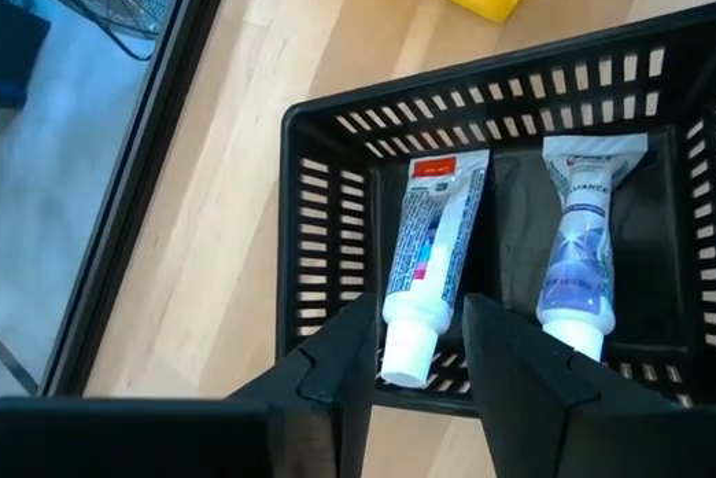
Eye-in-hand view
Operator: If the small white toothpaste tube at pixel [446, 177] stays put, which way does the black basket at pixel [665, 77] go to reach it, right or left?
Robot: left
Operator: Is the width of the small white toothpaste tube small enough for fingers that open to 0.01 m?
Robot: no
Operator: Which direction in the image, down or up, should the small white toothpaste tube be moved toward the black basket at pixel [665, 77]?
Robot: up
